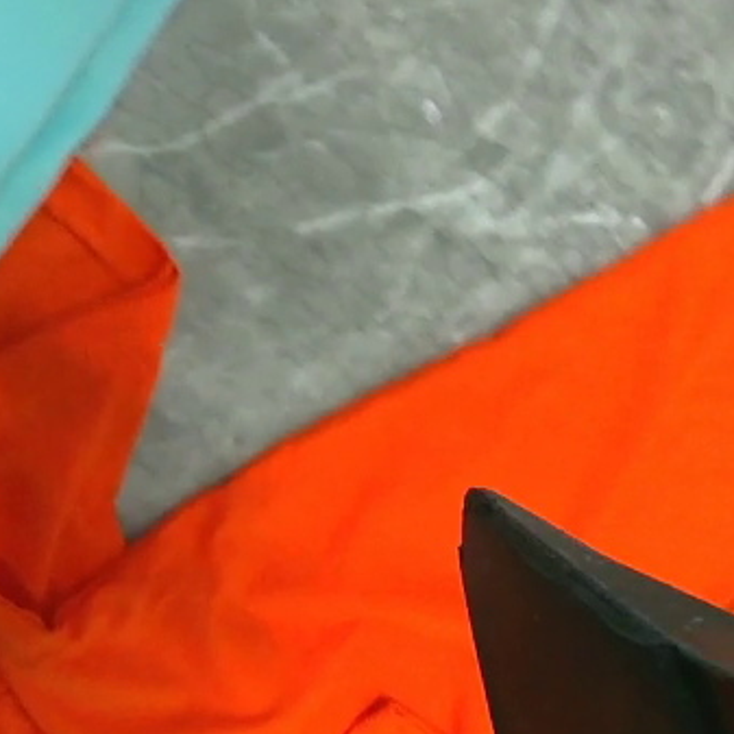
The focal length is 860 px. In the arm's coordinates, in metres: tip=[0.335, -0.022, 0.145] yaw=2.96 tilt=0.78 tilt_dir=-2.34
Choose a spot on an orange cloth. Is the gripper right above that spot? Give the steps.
Orange cloth: at (218, 715)
Going straight down, the gripper lands at: (35, 374)
Gap right in the image ≈ 0.064 m
Gap up in the image ≈ -0.140 m
Image right, in the arm's axes = (cos(yaw), sin(yaw)) = (cos(2.96), sin(2.96)) = (-0.984, 0.181)
Image up, in the arm's axes = (-sin(yaw), cos(yaw)) = (-0.181, -0.984)
Move = gap right × image right + gap up × image up = 0.064 × (-0.984, 0.181) + (-0.140) × (-0.181, -0.984) = (-0.038, 0.149) m
New position = tip + move = (0.335, -0.022) + (-0.038, 0.149) = (0.297, 0.127) m
Length of the move = √((-0.038)² + 0.149²) = 0.154 m
Lined up (within 0.02 m)? 0.154 ≥ 0.02, so no
